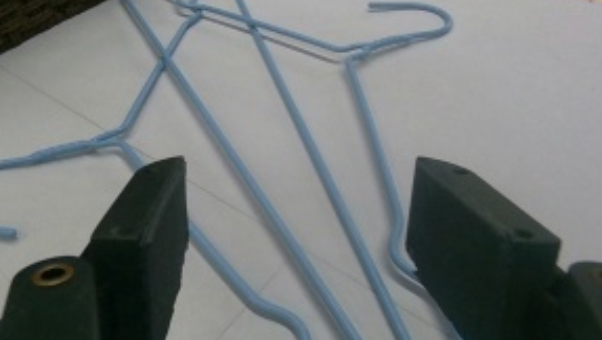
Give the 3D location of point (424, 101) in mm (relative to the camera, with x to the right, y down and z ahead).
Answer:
(71, -40, 274)

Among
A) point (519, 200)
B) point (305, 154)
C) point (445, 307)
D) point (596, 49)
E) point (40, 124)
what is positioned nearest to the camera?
point (445, 307)

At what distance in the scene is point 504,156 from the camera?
24.1 cm

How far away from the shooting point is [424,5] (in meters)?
0.35

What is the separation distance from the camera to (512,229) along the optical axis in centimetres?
7.6

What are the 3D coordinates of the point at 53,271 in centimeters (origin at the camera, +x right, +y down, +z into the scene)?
(-3.7, 1.5, 6.5)

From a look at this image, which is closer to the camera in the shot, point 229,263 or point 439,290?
point 439,290

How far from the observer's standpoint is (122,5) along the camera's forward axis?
1.230 feet

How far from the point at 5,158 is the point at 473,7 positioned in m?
0.33

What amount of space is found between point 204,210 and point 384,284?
0.09 m

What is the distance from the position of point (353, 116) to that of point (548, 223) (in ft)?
0.36

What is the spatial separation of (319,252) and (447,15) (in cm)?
22.3

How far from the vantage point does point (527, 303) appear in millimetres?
75

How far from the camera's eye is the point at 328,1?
366 millimetres

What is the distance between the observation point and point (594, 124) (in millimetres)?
256

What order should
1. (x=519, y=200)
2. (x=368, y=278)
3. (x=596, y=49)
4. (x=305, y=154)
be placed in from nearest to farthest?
1. (x=368, y=278)
2. (x=519, y=200)
3. (x=305, y=154)
4. (x=596, y=49)

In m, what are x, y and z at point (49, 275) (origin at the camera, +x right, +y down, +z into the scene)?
(-0.037, 0.016, 0.064)

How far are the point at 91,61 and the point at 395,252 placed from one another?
0.25 m

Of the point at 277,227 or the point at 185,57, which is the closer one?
the point at 277,227

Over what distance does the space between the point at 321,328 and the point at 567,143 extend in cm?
16.3

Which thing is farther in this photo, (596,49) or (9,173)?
(596,49)

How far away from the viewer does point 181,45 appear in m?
0.33

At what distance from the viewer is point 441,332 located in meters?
0.18
